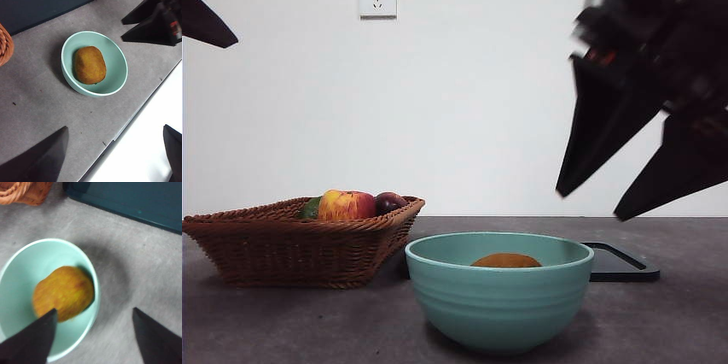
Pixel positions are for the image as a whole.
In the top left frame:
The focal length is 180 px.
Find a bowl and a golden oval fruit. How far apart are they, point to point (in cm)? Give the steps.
Bowl: pixel (119, 76), depth ≈ 33.8 cm
Golden oval fruit: pixel (90, 64), depth ≈ 30.7 cm
Gap across the image ≈ 5.4 cm
Depth gap = 33.8 - 30.7 = 3.1 cm
Straight-line distance = √(gap across the image² + depth gap²) = √(5.4² + 3.1²) = 6.2 cm
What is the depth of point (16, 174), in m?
0.07
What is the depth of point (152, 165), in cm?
35.0
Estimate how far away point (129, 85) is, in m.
0.39
